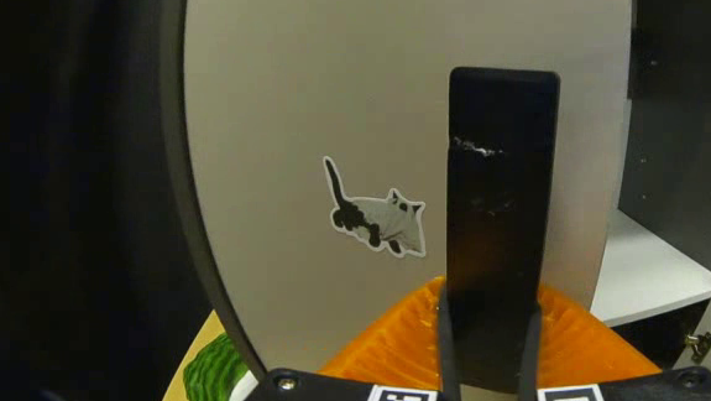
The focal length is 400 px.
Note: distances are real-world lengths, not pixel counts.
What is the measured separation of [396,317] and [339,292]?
6.8cm

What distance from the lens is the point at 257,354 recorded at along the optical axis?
9.12 inches

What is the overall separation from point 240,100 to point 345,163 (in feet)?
0.178

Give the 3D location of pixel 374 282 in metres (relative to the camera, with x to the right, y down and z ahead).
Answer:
(0.007, 0.044, 0.183)

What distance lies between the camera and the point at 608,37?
0.340ft

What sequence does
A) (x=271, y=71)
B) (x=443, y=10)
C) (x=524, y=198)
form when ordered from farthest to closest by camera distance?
(x=271, y=71)
(x=443, y=10)
(x=524, y=198)

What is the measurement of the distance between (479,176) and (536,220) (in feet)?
0.073

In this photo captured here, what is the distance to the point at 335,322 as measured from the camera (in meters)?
0.202

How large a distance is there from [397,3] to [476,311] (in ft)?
0.415

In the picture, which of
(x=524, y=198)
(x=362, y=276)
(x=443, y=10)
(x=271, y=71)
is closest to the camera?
(x=524, y=198)

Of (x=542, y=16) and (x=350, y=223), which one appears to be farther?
(x=350, y=223)

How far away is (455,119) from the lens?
0.324 feet

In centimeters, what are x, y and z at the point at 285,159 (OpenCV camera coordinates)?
(-3.0, -1.8, 16.5)

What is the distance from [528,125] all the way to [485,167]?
1.8 centimetres

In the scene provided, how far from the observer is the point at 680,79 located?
1.076 ft

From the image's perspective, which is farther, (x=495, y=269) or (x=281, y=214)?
(x=281, y=214)

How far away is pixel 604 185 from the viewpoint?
122mm

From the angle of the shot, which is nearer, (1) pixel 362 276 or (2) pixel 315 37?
(2) pixel 315 37

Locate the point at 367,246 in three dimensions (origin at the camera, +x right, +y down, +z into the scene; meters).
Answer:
(0.005, 0.023, 0.175)

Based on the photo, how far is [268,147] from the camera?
0.165 metres

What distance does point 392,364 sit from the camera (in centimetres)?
10.4

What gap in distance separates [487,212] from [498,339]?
58mm

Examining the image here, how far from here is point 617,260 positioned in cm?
40.5
